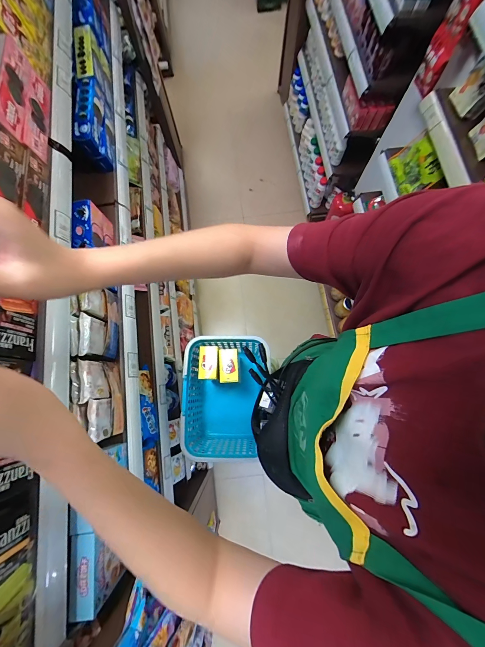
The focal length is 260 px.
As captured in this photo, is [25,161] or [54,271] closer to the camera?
[54,271]

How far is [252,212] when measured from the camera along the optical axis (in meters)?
1.86

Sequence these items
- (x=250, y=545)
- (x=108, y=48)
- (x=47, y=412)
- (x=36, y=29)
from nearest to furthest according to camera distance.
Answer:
(x=47, y=412) < (x=36, y=29) < (x=108, y=48) < (x=250, y=545)

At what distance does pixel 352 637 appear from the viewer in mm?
189

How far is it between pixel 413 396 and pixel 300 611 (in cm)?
19.8

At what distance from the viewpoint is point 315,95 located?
4.788ft

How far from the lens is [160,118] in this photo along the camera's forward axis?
4.472 ft

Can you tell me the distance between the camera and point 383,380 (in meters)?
0.27

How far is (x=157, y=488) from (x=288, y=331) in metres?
1.07

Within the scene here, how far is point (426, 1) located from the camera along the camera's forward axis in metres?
0.81

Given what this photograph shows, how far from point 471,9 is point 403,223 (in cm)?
89.8

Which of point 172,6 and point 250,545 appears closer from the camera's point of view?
point 250,545

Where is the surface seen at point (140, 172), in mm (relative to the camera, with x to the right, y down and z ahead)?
(-394, -582, 1018)

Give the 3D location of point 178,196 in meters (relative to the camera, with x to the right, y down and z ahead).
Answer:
(-0.373, -0.746, 1.548)

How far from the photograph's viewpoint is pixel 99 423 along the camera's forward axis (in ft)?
1.73

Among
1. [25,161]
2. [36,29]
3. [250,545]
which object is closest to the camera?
[25,161]

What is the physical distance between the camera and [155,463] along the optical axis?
0.77m

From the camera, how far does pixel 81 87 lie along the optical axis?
718mm

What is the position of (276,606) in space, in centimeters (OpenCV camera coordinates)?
(2.8, 23.3, 21.8)

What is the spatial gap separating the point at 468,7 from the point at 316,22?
1089 mm

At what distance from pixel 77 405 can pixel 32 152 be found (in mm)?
501

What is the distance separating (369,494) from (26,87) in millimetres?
884

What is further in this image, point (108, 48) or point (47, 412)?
point (108, 48)
